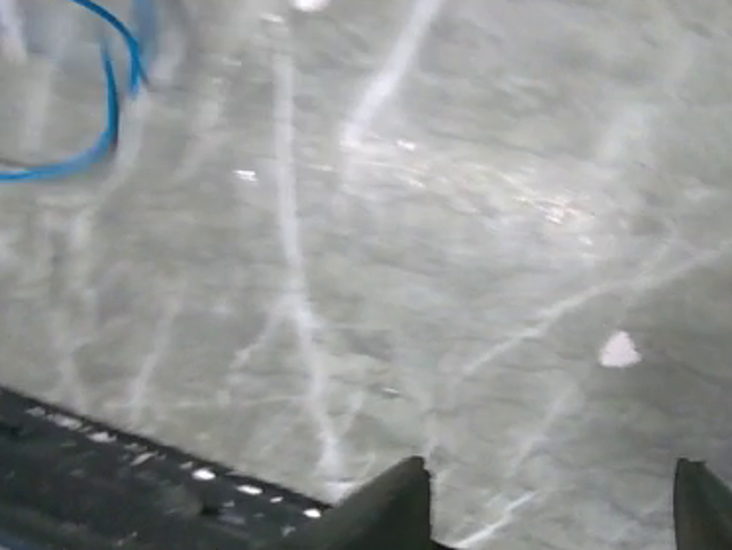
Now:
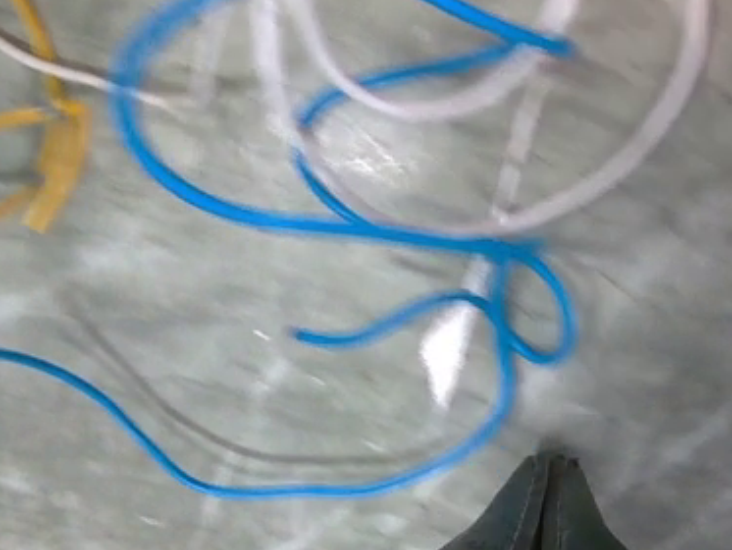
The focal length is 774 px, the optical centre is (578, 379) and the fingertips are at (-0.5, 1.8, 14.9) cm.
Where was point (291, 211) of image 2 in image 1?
out of view
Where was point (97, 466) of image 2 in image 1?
out of view
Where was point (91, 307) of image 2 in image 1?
out of view
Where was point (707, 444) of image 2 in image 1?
[179, 62]
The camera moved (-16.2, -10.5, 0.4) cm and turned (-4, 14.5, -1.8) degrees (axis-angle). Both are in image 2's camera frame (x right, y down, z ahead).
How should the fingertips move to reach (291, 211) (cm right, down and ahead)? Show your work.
Match in image 1: out of view, so can't triangulate
Depth ≈ 13.2 cm
Right of the camera = (x − centre x) × depth / focal length = (291 − 578) × 13.2 / 774 = -4.9 cm
Down from the camera = (y − centre y) × depth / focal length = (211 − 379) × 13.2 / 774 = -2.9 cm
From the fingertips = (right, down, depth) − fingertips = (-4.9, -2.9, 13.2) − (-0.5, 1.8, 14.9) = (-4.4, -4.7, -1.7) cm
Between the fingers? no
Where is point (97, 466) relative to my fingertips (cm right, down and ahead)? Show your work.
Match in image 1: out of view, so can't triangulate
Depth ≈ 15.7 cm
Right of the camera = (x − centre x) × depth / focal length = (97 − 578) × 15.7 / 774 = -9.8 cm
Down from the camera = (y − centre y) × depth / focal length = (466 − 379) × 15.7 / 774 = 1.8 cm
From the fingertips = (right, down, depth) − fingertips = (-9.8, 1.8, 15.7) − (-0.5, 1.8, 14.9) = (-9.3, 0.0, 0.8) cm
Between the fingers? no
